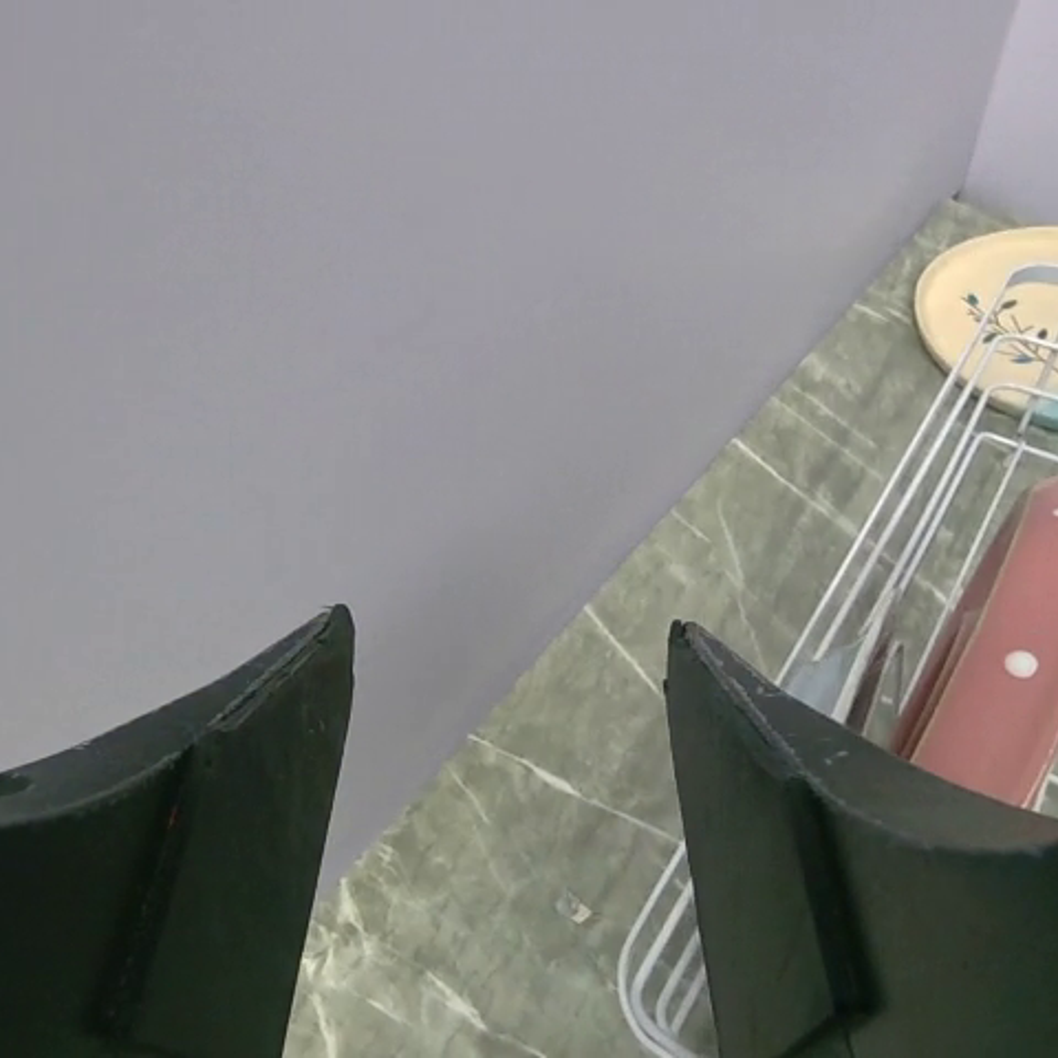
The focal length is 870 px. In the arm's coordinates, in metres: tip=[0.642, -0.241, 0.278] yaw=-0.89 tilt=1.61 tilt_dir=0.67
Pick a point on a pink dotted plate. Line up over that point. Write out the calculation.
Pink dotted plate: pixel (1015, 655)
Where the gripper would land: (602, 1006)
Gap right in the image ≈ 0.113 m
Gap up in the image ≈ 0.031 m
Image right, in the arm's axes = (cos(yaw), sin(yaw)) = (cos(-0.89), sin(-0.89)) = (0.629, -0.777)
Image up, in the arm's axes = (-sin(yaw), cos(yaw)) = (0.777, 0.629)
Move = gap right × image right + gap up × image up = 0.113 × (0.629, -0.777) + 0.031 × (0.777, 0.629) = (0.095, -0.068) m
Goal = tip + move = (0.642, -0.241) + (0.095, -0.068) = (0.737, -0.309) m
Length of the move = √(0.095² + (-0.068)²) = 0.117 m
Lined up to begin with (within 0.02 m)? 0.117 ≥ 0.02, so no
